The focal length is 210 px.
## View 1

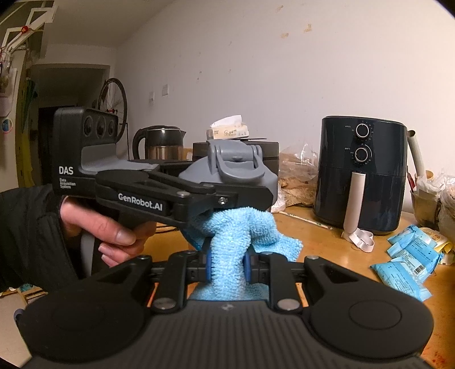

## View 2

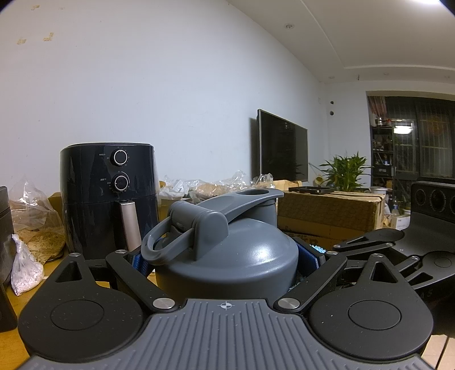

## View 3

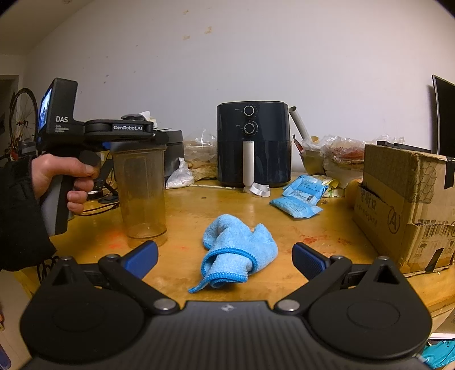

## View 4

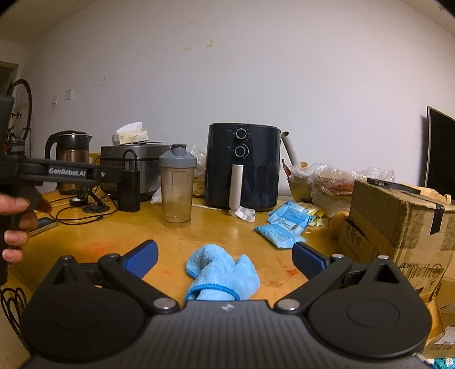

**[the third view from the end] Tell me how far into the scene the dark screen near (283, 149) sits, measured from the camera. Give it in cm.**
172.2 centimeters

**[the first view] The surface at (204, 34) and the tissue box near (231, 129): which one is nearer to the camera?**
the tissue box near (231, 129)

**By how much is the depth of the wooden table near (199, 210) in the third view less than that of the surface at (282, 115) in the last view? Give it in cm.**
52.4 centimeters

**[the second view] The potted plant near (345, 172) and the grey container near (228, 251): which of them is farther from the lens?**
the potted plant

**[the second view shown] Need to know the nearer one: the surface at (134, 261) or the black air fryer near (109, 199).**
the surface at (134, 261)

